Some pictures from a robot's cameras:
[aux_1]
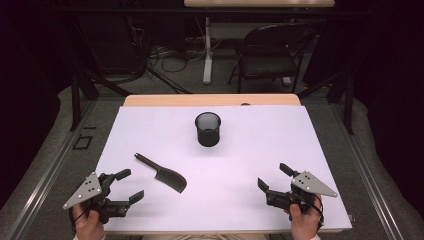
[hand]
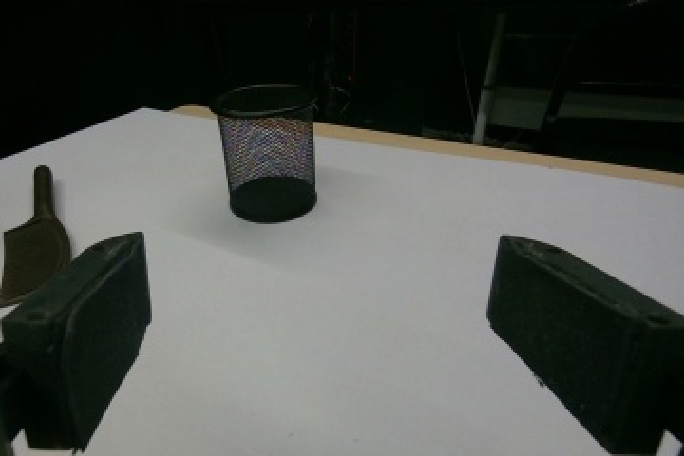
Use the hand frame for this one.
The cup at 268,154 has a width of 3.0in.
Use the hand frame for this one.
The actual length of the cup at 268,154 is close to 5.0in.
